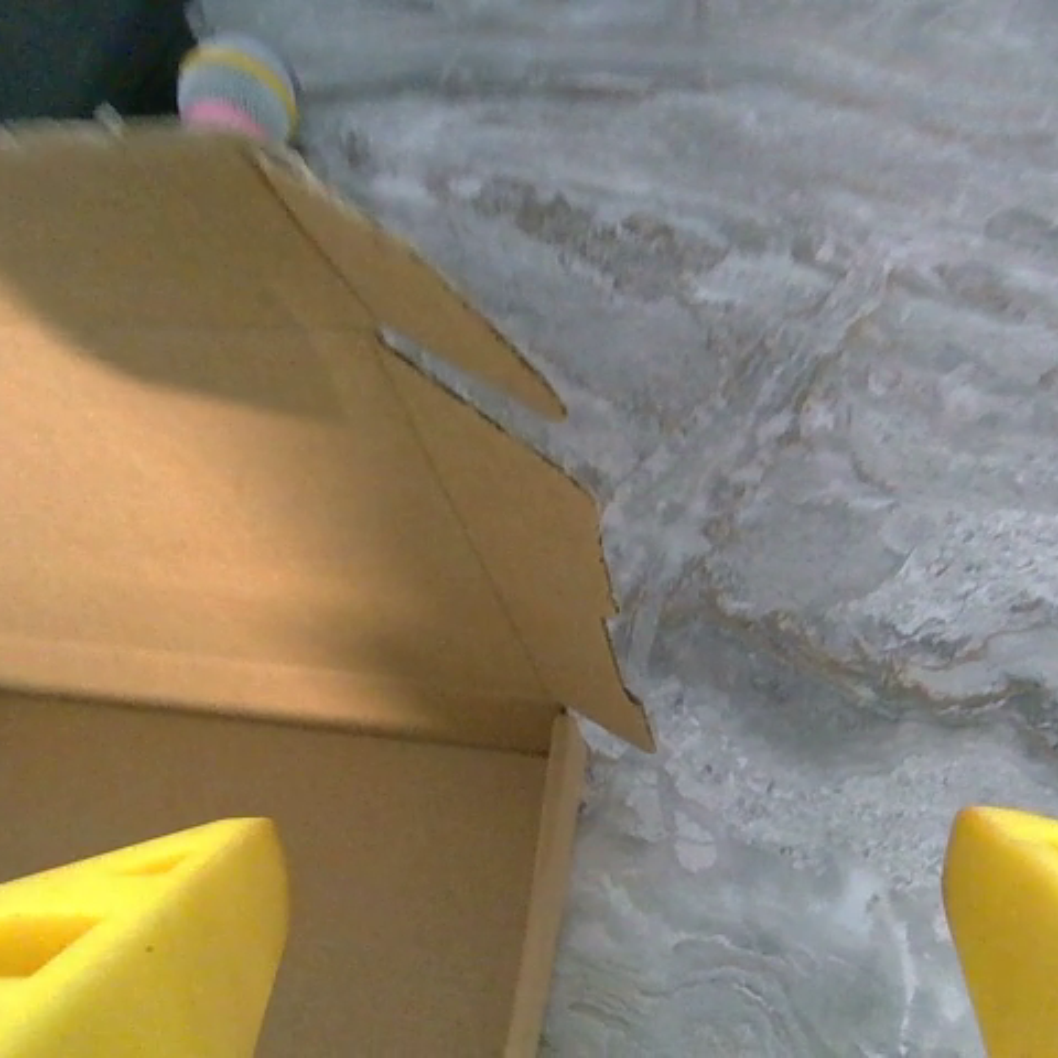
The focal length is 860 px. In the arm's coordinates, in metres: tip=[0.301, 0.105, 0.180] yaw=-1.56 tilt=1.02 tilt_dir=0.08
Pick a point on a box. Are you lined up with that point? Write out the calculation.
Box: at (239, 574)
Going straight down, the gripper lands at: (690, 986)
Gap right in the picture ~ -0.092 m
Gap up in the picture ~ 0.076 m
Picture right, in the arm's axes = (cos(yaw), sin(yaw)) = (cos(-1.56), sin(-1.56)) = (0.011, -1.000)
Picture up, in the arm's axes = (-sin(yaw), cos(yaw)) = (1.000, 0.011)
Move = gap right * picture right + gap up * picture up = -0.092 * (0.011, -1.000) + 0.076 * (1.000, 0.011) = (0.075, 0.093) m
Goal = tip + move = (0.301, 0.105) + (0.075, 0.093) = (0.376, 0.198) m
Length of the move = sqrt(0.075**2 + 0.093**2) = 0.119 m
Lined up (within 0.02 m)? 0.119 >= 0.02, so no
